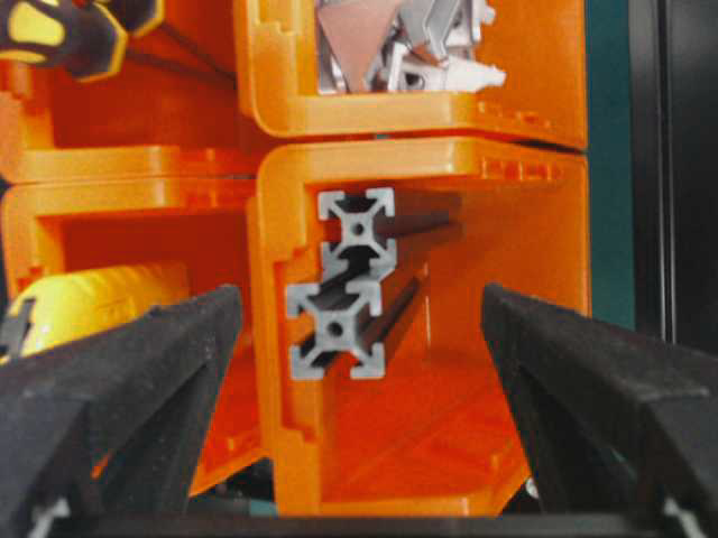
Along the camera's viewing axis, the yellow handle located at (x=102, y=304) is 24 centimetres out.
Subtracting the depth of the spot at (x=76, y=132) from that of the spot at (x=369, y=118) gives -11 centimetres.
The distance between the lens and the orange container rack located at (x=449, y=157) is 19 centimetres.
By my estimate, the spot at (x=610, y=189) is 30 centimetres from the camera.
